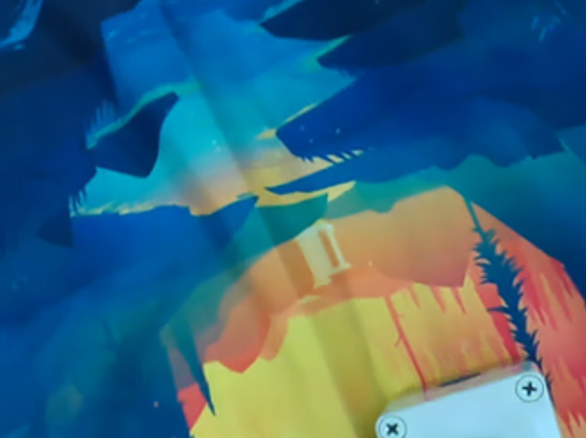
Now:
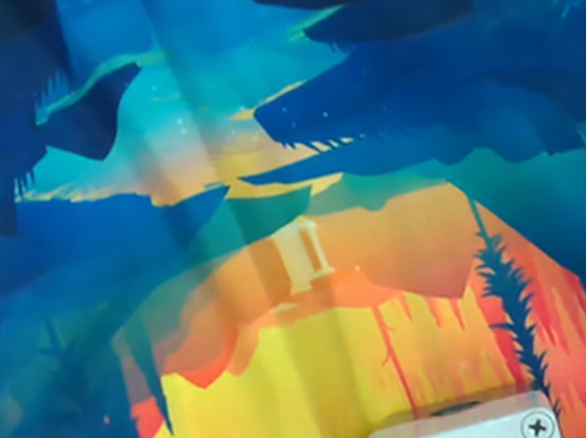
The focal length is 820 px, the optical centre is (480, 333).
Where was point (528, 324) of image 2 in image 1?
[521, 307]
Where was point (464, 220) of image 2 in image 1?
[462, 218]
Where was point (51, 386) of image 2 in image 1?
[108, 375]
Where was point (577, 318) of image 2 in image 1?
[563, 300]
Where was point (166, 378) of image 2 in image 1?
[207, 366]
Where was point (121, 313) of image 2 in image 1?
[166, 310]
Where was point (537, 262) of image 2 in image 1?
[527, 252]
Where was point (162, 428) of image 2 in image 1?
[205, 409]
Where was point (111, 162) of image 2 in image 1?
[154, 179]
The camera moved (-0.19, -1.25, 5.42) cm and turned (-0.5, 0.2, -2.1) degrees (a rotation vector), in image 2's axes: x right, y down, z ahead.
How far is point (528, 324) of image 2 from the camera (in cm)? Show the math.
Same point in image 1: (521, 307)
Lens distortion: small
Without the rotation = (521, 307) rotated by (0.5, -0.2, 2.1) degrees = (519, 301)
Disparity in y = 301 - 324 = -23 px
Pixels from centre = 301 - 333 = -32 px
Depth = (focal length * move down - pixels from centre * move ahead) / disparity = (820 * (-1.25) - (-32) * 5.42) / (-23) = (-1025 - (-173.44)) / (-23) = -851.56 / (-23) = 37.0 cm
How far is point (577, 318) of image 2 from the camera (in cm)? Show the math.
Same point in image 1: (563, 300)
Lens distortion: small
Without the rotation = (563, 300) rotated by (0.5, -0.2, 2.1) degrees = (561, 296)
Disparity in y = 296 - 318 = -22 px
Pixels from centre = 296 - 333 = -37 px
Depth = (focal length * move down - pixels from centre * move ahead) / disparity = (820 * (-1.25) - (-37) * 5.42) / (-22) = (-1025 - (-200.54)) / (-22) = -824.46 / (-22) = 37.5 cm
